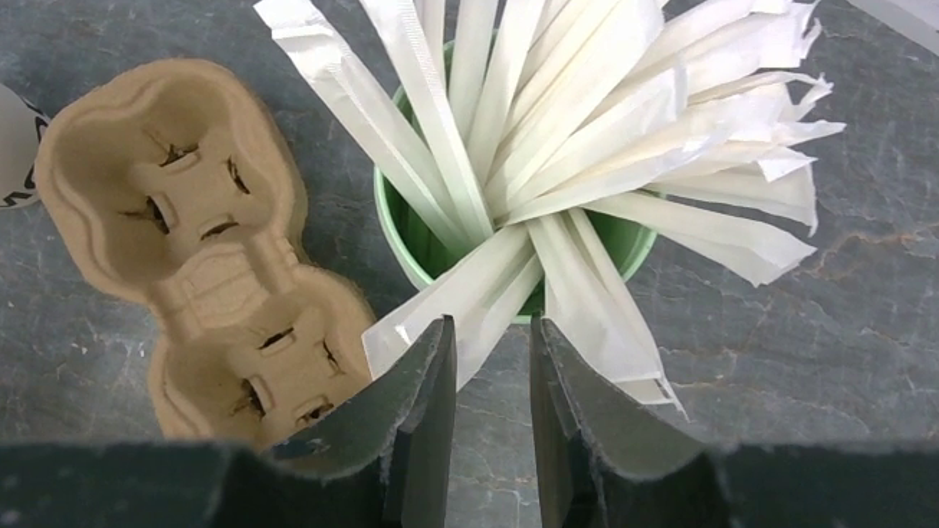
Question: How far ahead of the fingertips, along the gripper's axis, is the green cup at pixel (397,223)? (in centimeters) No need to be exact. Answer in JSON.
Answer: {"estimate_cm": 7}

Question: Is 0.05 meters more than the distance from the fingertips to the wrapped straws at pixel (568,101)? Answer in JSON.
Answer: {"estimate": false}

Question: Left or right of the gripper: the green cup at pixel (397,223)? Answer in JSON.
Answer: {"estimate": "left"}

